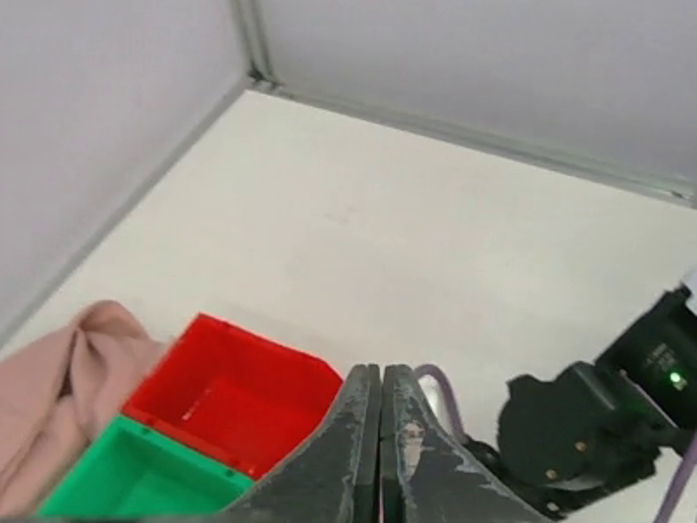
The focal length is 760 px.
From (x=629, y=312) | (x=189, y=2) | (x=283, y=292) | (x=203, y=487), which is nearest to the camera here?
(x=203, y=487)

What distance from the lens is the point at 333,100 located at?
3.574ft

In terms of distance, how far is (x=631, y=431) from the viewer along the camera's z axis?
0.394 metres

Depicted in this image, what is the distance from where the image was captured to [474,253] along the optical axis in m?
0.830

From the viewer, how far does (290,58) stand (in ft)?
3.592

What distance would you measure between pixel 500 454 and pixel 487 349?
12.93 inches

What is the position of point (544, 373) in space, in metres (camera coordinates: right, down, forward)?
(0.192, 0.110, 0.722)

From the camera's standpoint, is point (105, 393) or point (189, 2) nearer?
point (105, 393)

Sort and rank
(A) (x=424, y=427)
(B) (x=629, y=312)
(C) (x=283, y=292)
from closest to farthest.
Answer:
(A) (x=424, y=427) → (B) (x=629, y=312) → (C) (x=283, y=292)

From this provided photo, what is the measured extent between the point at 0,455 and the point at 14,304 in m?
0.241

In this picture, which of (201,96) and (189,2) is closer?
(189,2)

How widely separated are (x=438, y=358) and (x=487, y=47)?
403 millimetres

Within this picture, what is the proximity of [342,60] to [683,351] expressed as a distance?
0.739 metres

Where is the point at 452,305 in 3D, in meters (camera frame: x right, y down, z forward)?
(0.110, 0.047, 0.788)

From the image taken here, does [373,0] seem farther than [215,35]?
No

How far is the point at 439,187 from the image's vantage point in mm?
905

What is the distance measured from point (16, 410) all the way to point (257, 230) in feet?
1.068

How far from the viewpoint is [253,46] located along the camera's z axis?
3.597ft

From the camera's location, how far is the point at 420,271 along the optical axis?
2.705ft

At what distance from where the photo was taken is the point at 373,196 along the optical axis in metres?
0.907

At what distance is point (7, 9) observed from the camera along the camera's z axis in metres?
0.751

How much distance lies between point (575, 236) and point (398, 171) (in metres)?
0.231

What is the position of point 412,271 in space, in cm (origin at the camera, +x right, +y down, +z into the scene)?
(7.1, 1.1, 82.6)
